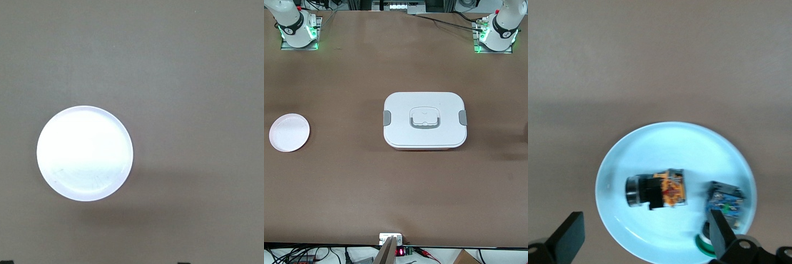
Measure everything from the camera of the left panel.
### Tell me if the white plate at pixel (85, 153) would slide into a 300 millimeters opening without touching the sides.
yes

